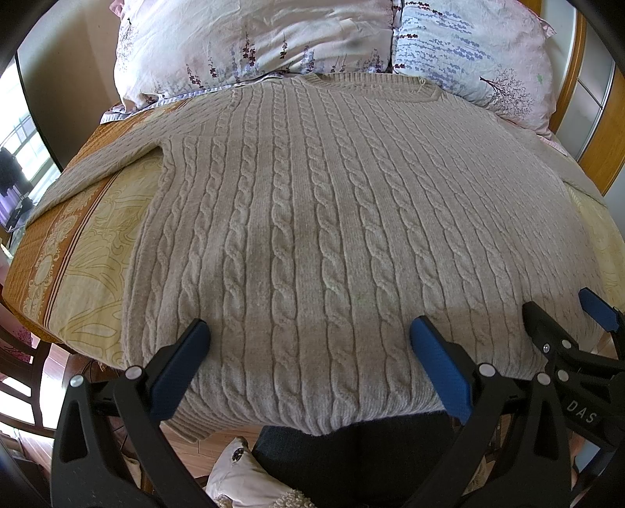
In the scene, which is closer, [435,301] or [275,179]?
[435,301]

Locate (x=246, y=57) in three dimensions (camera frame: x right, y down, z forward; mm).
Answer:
(-101, -311, 271)

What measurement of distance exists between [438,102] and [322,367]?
0.38 m

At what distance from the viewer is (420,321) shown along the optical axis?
9.5 centimetres

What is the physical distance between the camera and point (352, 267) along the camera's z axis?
118 mm

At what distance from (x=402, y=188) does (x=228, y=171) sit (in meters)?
0.13

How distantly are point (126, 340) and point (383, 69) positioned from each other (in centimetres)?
46.6

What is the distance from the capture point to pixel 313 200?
0.14 meters

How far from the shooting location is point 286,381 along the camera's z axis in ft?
0.29

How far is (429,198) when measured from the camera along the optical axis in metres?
0.15

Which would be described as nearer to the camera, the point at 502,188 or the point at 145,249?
the point at 145,249

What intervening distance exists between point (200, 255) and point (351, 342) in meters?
0.09

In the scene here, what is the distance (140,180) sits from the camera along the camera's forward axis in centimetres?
18.7

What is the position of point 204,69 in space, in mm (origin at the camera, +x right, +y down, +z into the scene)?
(-174, -304, 274)

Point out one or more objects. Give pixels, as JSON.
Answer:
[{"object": "beige cable-knit sweater", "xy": [312, 218]}, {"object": "wooden chair", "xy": [19, 375]}]

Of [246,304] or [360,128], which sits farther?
[360,128]

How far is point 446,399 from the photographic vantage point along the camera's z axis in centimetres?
6.4

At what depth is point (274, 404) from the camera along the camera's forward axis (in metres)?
0.09
